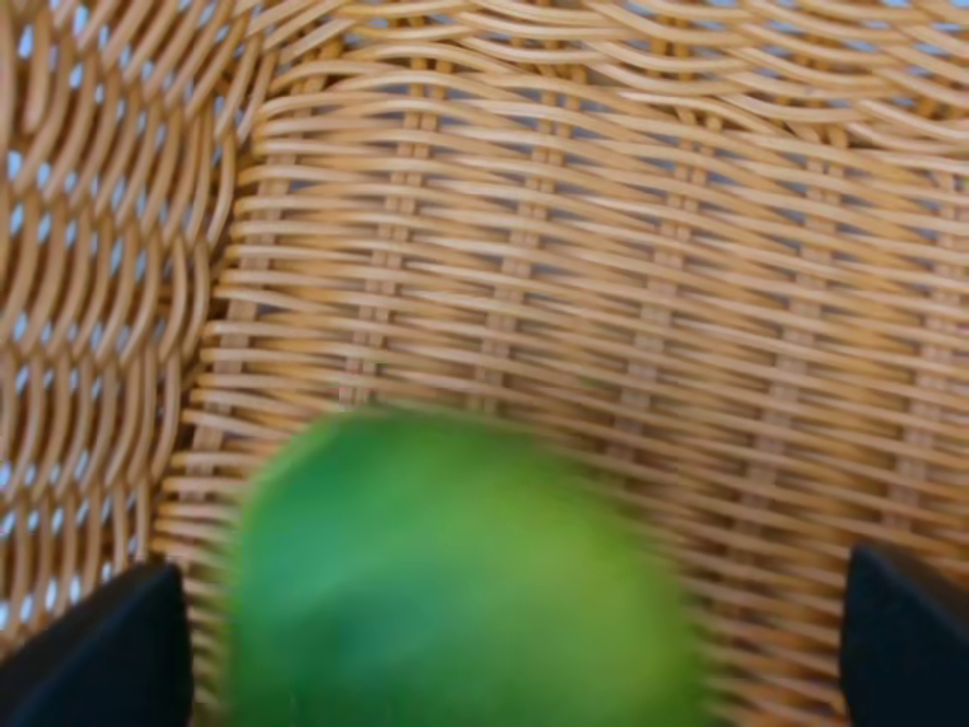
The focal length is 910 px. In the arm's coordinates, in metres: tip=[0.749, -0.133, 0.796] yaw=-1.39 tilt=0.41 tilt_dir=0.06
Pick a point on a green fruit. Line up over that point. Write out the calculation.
Green fruit: at (456, 582)
Where the gripper would land: (518, 604)
Offset right in the picture ~ -0.008 m
Offset up in the picture ~ 0.007 m
Picture right, in the arm's axes = (cos(yaw), sin(yaw)) = (cos(-1.39), sin(-1.39)) = (0.180, -0.984)
Picture up, in the arm's axes = (-sin(yaw), cos(yaw)) = (0.984, 0.180)
Move = offset right * picture right + offset up * picture up = -0.008 * (0.180, -0.984) + 0.007 * (0.984, 0.180) = (0.005, 0.009) m
Target = tip + move = (0.749, -0.133) + (0.005, 0.009) = (0.754, -0.124) m
Distance to move = sqrt(0.005**2 + 0.009**2) = 0.010 m
Lined up to begin with (within 0.02 m)? 0.010 < 0.02, so yes
